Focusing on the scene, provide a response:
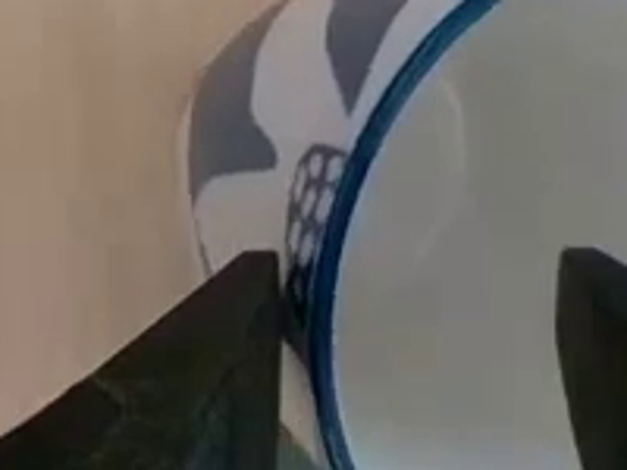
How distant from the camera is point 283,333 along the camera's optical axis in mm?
103

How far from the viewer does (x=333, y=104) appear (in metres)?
0.110

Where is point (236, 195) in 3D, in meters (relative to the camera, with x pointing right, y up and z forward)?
(-0.010, 0.005, 0.130)

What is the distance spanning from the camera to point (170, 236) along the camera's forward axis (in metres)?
0.205

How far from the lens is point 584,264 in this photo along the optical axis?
0.102m

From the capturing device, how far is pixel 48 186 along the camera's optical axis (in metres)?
0.194

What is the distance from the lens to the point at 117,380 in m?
0.076

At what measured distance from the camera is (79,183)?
196mm

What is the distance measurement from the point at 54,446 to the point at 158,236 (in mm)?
139

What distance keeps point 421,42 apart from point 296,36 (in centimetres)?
3.3

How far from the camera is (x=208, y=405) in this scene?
0.072 m

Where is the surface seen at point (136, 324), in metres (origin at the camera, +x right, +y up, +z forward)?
(-0.035, -0.017, 0.207)

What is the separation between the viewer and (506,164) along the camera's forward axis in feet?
0.525

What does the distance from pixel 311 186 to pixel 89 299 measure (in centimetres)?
10.6

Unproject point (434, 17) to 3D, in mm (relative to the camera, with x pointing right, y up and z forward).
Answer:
(13, 23, 104)
